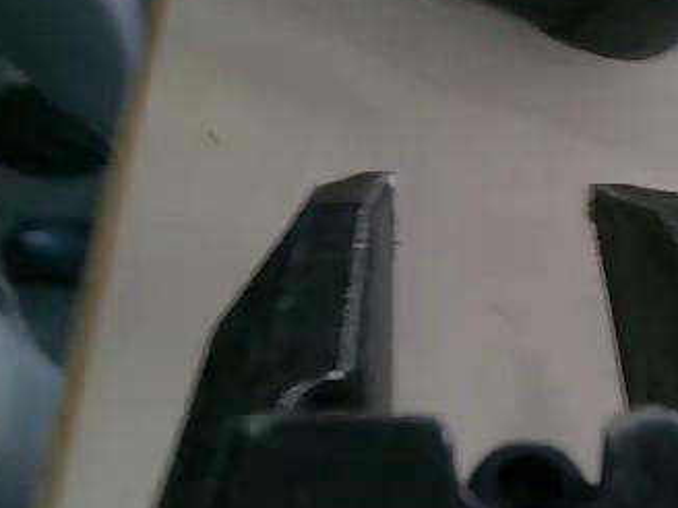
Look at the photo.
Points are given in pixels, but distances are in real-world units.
The distance from pixel (209, 395) to pixel (218, 399) is 0.001 meters.
Relative to the camera, pixel (209, 395) sits at a depth of 0.068 meters.
How much farther pixel (542, 133) is than pixel (187, 459) from the camera: 0.090 meters.
Of pixel (211, 461) and pixel (342, 197), the one with the larger depth is pixel (342, 197).
Pixel (218, 399) is at a depth of 0.068 meters.
The segment joining pixel (592, 127) and pixel (211, 461) has a length of 0.121 meters.
